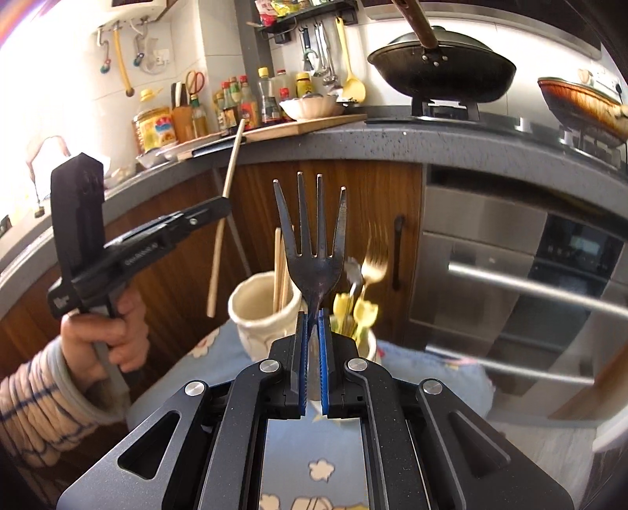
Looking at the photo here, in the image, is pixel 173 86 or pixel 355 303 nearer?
pixel 355 303

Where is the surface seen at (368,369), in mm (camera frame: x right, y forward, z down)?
(18, 74, 37)

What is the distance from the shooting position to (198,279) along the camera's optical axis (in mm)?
568

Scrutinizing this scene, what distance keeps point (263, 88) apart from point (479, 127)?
735mm

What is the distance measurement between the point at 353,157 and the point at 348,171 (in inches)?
1.89

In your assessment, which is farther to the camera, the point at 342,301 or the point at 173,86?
the point at 173,86

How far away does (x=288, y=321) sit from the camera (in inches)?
9.30

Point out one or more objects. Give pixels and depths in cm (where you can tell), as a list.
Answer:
- dark fork (316,270): 12.3 cm
- cream jar (259,314)

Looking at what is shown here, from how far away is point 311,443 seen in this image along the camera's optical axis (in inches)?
9.37

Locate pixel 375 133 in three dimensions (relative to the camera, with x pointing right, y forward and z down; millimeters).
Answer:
(81, 286, -168)

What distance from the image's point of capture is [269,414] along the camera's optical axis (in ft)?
0.217

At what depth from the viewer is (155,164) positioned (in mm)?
560

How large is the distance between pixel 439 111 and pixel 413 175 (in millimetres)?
291

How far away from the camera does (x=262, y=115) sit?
2.472ft

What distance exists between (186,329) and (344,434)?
1.607ft

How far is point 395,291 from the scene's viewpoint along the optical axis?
45.2 cm

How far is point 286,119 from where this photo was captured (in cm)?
79.2

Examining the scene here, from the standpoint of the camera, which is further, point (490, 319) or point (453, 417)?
point (490, 319)
